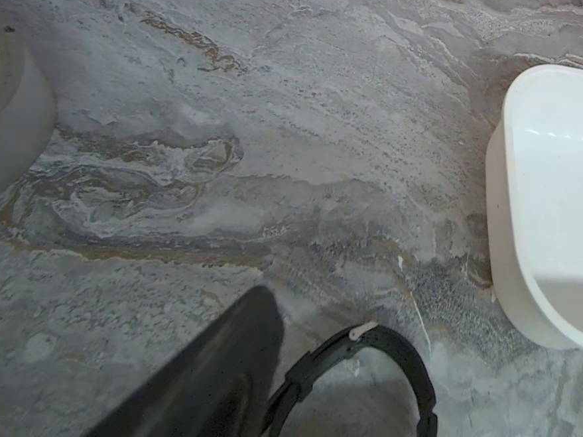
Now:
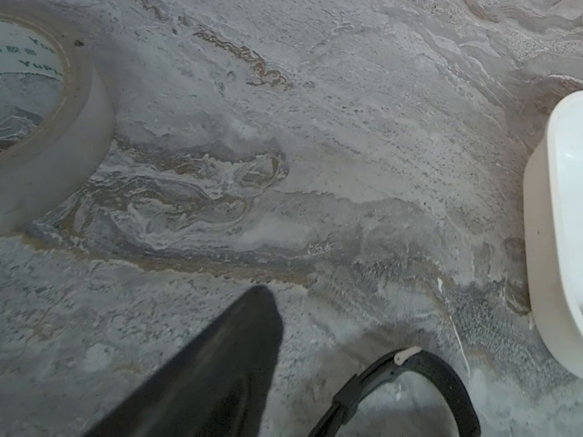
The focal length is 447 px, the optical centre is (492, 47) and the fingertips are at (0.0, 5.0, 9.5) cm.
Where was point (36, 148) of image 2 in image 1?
out of view
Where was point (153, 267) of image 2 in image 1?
[98, 255]
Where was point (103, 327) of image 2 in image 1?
[45, 317]
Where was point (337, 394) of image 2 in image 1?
[289, 371]
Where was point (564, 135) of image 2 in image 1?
[523, 110]
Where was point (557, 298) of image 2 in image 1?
[514, 270]
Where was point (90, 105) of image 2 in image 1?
[23, 92]
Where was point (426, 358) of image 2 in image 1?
[384, 333]
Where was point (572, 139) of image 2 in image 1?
[531, 114]
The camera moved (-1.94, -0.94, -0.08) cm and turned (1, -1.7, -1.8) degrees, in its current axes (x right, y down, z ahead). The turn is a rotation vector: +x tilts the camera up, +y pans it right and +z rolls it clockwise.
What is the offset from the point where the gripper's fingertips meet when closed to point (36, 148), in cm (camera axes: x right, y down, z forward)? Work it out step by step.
Same point in image 1: out of view, so can't triangulate
Depth ≈ 19.1 cm
Right of the camera ≈ -19.6 cm
Down from the camera ≈ 4.0 cm
Offset = (right, down, depth) − fingertips = (-19.6, 4.0, 19.1) − (0.0, 5.0, 9.5) = (-19.6, -1.0, 9.6) cm
If I closed now, would that point be between the fingertips? no
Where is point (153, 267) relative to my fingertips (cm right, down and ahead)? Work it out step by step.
Same point in image 1: (98, 255)
Lens distortion: small
With the camera's turn undone = (98, 255) rotated by (-1, 1.7, 1.8) degrees = (112, 247)
Disparity in x = 112 − 153 = -41 px
Pixels from centre = 112 − 492 = -380 px
Depth = (focal length × move right − pixels from centre × move ahead) ÷ disparity = (447 × (-1.94) − (-380) × (-0.08)) ÷ (-41) = (-867.18 − 30.4) ÷ (-41) = -897.58 ÷ (-41) = 21.9 cm
Right of the camera ≈ -16.6 cm
Down from the camera ≈ 10.1 cm
Offset = (right, down, depth) − fingertips = (-16.6, 10.1, 21.9) − (0.0, 5.0, 9.5) = (-16.6, 5.1, 12.4) cm
If I closed now, would that point be between the fingertips? no
